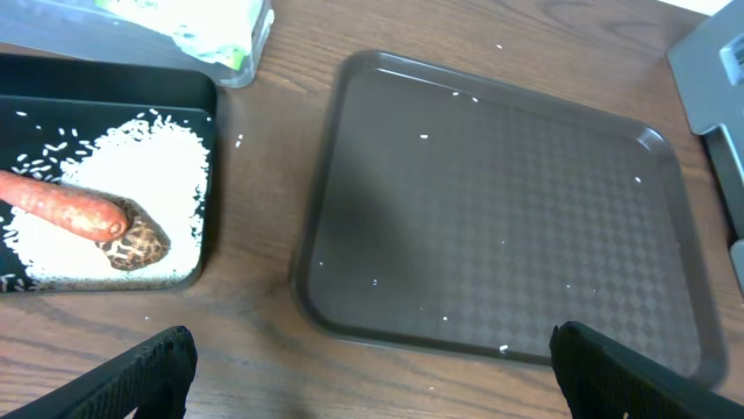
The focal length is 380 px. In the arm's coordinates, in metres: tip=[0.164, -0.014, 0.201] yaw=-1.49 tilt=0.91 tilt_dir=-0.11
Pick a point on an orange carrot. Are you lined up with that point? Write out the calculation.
Orange carrot: at (78, 211)
Spot straight below the gripper: (308, 370)
Error right in the image ≈ -0.159 m
Error up in the image ≈ 0.091 m
Image right, in the arm's axes = (cos(yaw), sin(yaw)) = (cos(-1.49), sin(-1.49)) = (0.081, -0.997)
Image up, in the arm's axes = (-sin(yaw), cos(yaw)) = (0.997, 0.081)
Move = error right × image right + error up × image up = -0.159 × (0.081, -0.997) + 0.091 × (0.997, 0.081) = (0.078, 0.166) m
New position = tip + move = (0.164, -0.014) + (0.078, 0.166) = (0.242, 0.152) m
Length of the move = √(0.078² + 0.166²) = 0.183 m
Lined up (within 0.02 m)? 0.183 ≥ 0.02, so no
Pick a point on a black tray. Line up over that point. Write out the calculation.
Black tray: at (500, 221)
Spot straight below the gripper: (308, 370)
Error right in the image ≈ 0.174 m
Error up in the image ≈ 0.135 m
Image right, in the arm's axes = (cos(yaw), sin(yaw)) = (cos(-1.49), sin(-1.49)) = (0.081, -0.997)
Image up, in the arm's axes = (-sin(yaw), cos(yaw)) = (0.997, 0.081)
Move = error right × image right + error up × image up = 0.174 × (0.081, -0.997) + 0.135 × (0.997, 0.081) = (0.149, -0.163) m
New position = tip + move = (0.164, -0.014) + (0.149, -0.163) = (0.313, -0.177) m
Length of the move = √(0.149² + (-0.163)²) = 0.221 m
Lined up before the move (within 0.02 m)? 0.221 ≥ 0.02, so no
